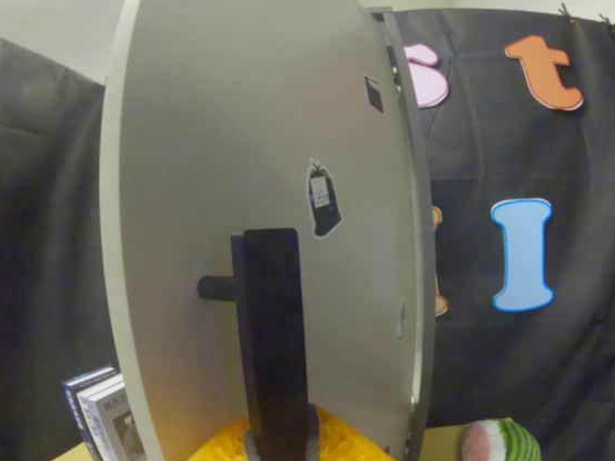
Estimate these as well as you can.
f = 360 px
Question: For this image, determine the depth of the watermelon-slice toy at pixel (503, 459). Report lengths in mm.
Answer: 439 mm

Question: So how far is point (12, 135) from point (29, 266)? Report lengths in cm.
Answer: 40.5 cm

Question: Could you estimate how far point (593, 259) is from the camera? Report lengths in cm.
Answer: 66.6 cm

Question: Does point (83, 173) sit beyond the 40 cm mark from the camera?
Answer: Yes

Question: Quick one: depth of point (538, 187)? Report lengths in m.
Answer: 0.713 m

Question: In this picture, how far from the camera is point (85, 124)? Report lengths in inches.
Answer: 36.9 in

